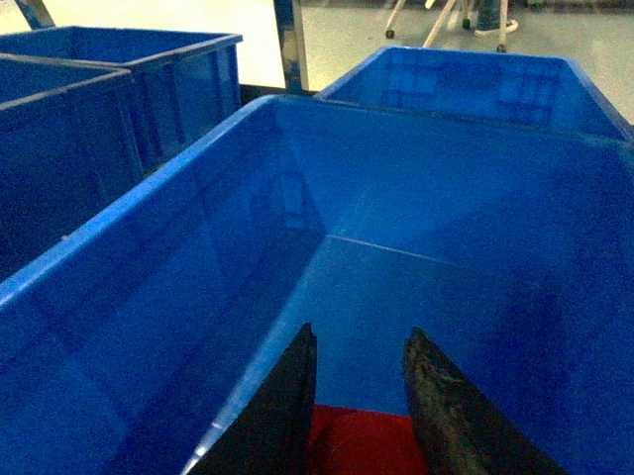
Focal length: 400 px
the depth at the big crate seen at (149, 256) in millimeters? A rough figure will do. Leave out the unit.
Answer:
270
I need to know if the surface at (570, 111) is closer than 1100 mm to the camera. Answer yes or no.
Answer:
Yes
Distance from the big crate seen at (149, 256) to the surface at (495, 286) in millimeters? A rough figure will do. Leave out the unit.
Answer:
330
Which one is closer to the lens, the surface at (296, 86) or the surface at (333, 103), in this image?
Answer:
surface at (333, 103)
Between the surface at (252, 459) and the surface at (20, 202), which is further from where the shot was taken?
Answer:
surface at (20, 202)
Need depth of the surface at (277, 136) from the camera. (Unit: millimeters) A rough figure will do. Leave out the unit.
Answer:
406
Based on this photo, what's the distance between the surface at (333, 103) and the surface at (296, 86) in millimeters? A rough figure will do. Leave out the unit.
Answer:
521
